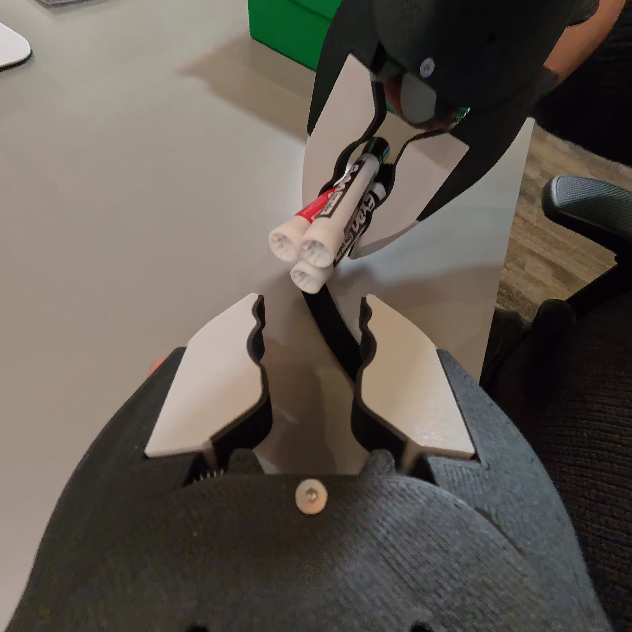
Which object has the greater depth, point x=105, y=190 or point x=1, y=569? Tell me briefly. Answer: Looks like point x=105, y=190.
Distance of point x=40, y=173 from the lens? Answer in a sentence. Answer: I'd estimate 8 in.
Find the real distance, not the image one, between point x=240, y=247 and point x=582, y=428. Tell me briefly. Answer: About 11 in apart.
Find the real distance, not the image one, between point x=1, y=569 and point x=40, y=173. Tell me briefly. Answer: Approximately 9 in.
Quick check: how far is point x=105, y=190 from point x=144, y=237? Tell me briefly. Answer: Straight line: 2 in.
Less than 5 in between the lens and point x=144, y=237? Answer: no
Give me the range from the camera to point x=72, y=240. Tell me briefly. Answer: Somewhere near 7 in.
